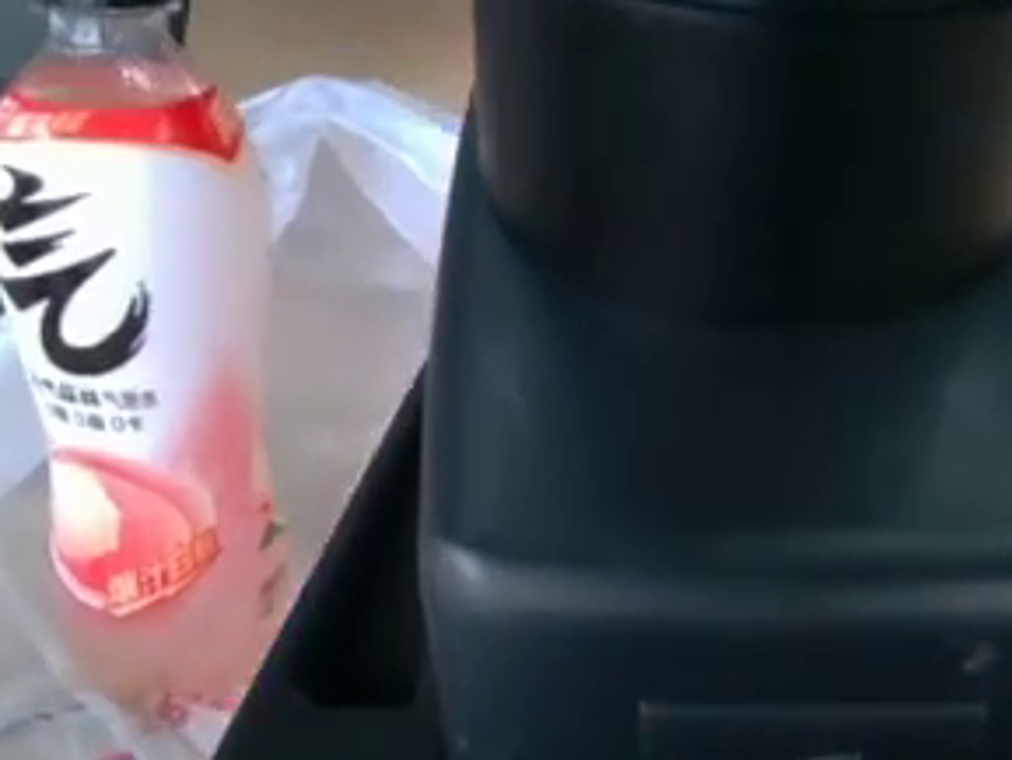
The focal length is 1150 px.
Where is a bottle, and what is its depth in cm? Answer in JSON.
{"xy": [124, 194], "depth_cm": 25.6}
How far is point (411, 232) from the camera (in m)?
0.381
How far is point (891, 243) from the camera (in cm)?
5.9
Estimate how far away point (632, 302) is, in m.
0.063
